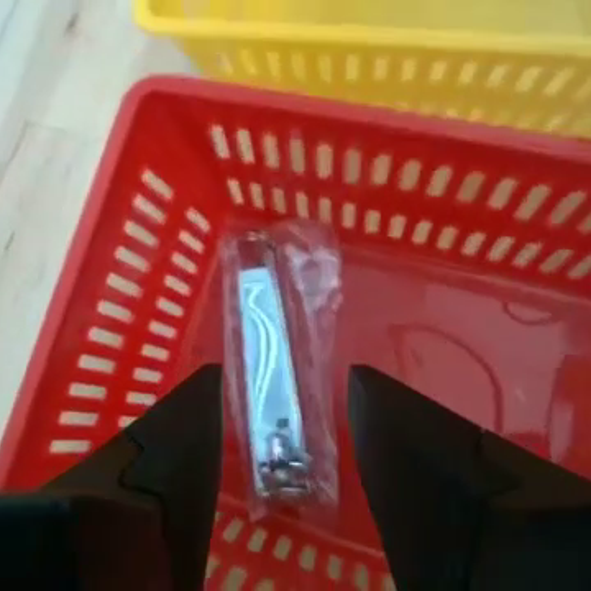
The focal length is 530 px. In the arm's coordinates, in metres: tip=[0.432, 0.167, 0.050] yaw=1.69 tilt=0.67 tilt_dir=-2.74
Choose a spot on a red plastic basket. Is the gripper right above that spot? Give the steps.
Red plastic basket: pixel (552, 261)
Spot straight below the gripper: (311, 411)
Gap right in the picture ≈ 0.066 m
Gap up in the picture ≈ 0.037 m
Picture right, in the arm's axes = (cos(yaw), sin(yaw)) = (cos(1.69), sin(1.69)) = (-0.119, 0.993)
Picture up, in the arm's axes = (-sin(yaw), cos(yaw)) = (-0.993, -0.119)
Move = gap right · picture right + gap up · picture up = 0.066 · (-0.119, 0.993) + 0.037 · (-0.993, -0.119) = (-0.045, 0.061) m
Goal = tip + move = (0.432, 0.167) + (-0.045, 0.061) = (0.387, 0.228) m
Length of the move = √((-0.045)² + 0.061²) = 0.076 m
Lined up (within 0.02 m)? 0.076 ≥ 0.02, so no
